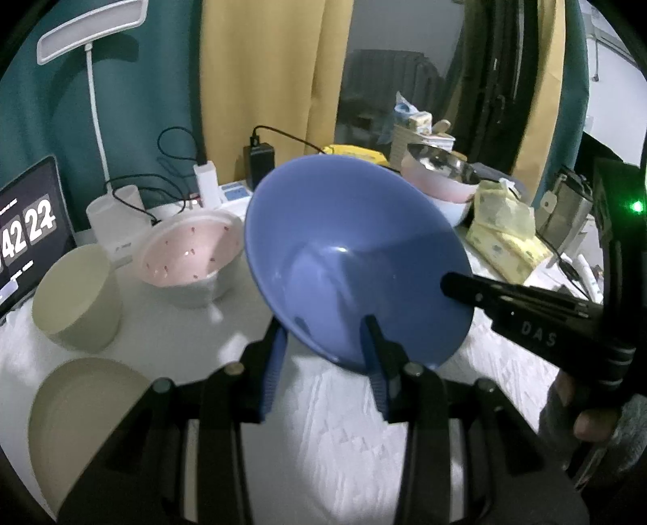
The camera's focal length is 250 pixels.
Which is closer: the pink bowl at x=194, y=252, the blue bowl at x=348, y=258?
A) the blue bowl B) the pink bowl
Answer: A
Say which is more distant from the camera: the spot at pixel x=357, y=100 or the spot at pixel x=459, y=112.
A) the spot at pixel x=459, y=112 B) the spot at pixel x=357, y=100
Answer: A
What depth would a depth sensor at the camera report for the spot at pixel x=345, y=187?
A) 7.9 inches B) 5.0 inches
Answer: A
From where this photo was taken, how far away is the spot at pixel x=329, y=120?
A) 15.1 inches B) 24.1 inches
Answer: A
Quick one: depth of the spot at pixel x=305, y=410?
A) 6.6 inches B) 14.3 inches C) 21.2 inches D) 9.7 inches
Answer: A
What's the z-distance of the spot at pixel x=114, y=262 from the camera?
A) 13.9 inches B) 19.7 inches C) 27.9 inches D) 9.8 inches
Answer: D
How far does the blue bowl at x=348, y=258 sit from the spot at pixel x=357, y=100?
A) 42.7 inches B) 24.8 inches C) 14.3 inches
Answer: B
